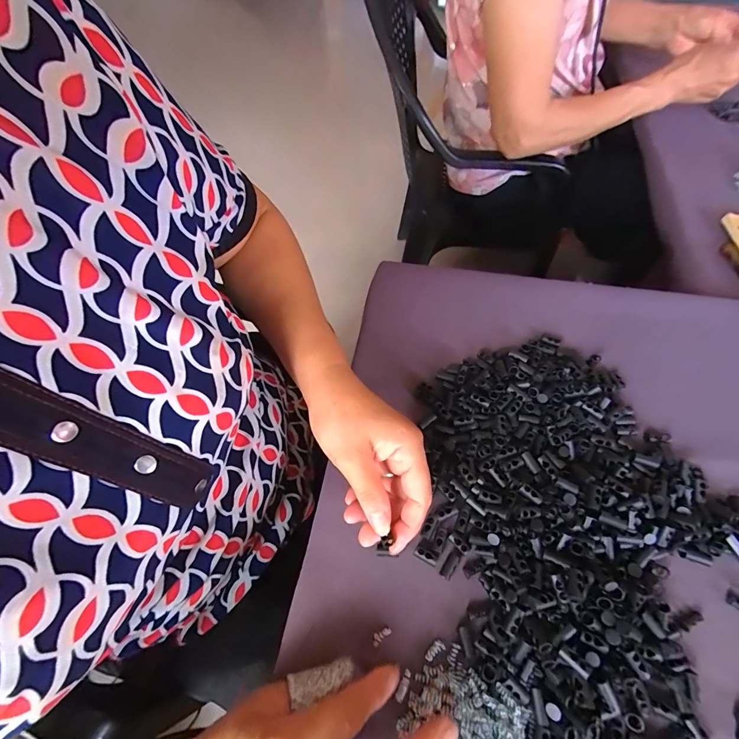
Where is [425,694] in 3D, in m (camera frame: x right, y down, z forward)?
(0.038, 0.217, 0.240)

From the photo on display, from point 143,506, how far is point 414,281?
32.4 cm

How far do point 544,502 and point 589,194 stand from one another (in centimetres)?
56.1

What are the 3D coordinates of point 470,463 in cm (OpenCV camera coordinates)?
(8.6, 8.0, 30.7)

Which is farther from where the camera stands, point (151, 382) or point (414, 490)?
point (414, 490)

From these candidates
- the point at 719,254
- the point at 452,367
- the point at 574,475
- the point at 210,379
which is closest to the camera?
the point at 210,379

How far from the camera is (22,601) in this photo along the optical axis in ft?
0.534

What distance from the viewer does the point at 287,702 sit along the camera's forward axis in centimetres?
22.0

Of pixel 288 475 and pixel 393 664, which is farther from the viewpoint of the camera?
pixel 288 475

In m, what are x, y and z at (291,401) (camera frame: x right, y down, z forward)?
(-0.092, 0.037, 0.424)

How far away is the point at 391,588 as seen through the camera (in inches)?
10.86

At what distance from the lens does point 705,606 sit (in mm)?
259

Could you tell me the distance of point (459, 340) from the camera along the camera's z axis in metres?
0.367

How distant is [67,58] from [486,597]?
0.394 metres

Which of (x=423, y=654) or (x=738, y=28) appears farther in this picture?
(x=738, y=28)

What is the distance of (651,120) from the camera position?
0.563m

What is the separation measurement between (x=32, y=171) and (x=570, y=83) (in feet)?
2.352

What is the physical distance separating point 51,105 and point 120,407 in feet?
0.463

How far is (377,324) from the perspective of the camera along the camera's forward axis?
370mm

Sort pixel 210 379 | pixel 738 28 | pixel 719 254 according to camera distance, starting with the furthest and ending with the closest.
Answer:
pixel 738 28, pixel 719 254, pixel 210 379

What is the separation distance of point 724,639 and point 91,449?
16.52 inches

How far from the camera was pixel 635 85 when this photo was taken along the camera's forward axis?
522 millimetres

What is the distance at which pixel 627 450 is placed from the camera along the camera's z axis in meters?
0.307
